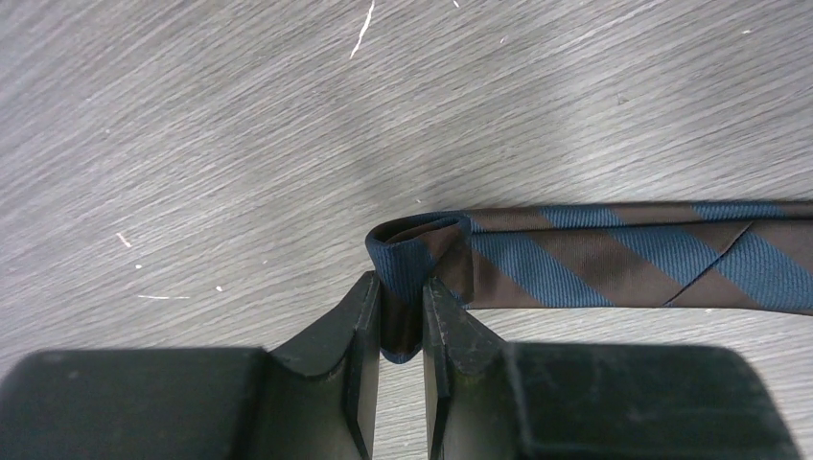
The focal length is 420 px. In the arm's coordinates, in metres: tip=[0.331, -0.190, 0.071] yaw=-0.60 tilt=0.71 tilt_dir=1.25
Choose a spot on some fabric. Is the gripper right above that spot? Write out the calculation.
Fabric: at (670, 254)
Spot straight below the gripper: (425, 247)
Error right in the picture ≈ 0.105 m
Error up in the picture ≈ 0.005 m
Picture right, in the arm's axes = (cos(yaw), sin(yaw)) = (cos(-0.60), sin(-0.60)) = (0.825, -0.565)
Picture up, in the arm's axes = (-sin(yaw), cos(yaw)) = (0.565, 0.825)
Move = error right × picture right + error up × picture up = 0.105 × (0.825, -0.565) + 0.005 × (0.565, 0.825) = (0.089, -0.055) m
Goal = tip + move = (0.331, -0.190) + (0.089, -0.055) = (0.420, -0.245) m
Length of the move = √(0.089² + (-0.055)²) = 0.105 m
Lined up (within 0.02 m)? 0.105 ≥ 0.02, so no
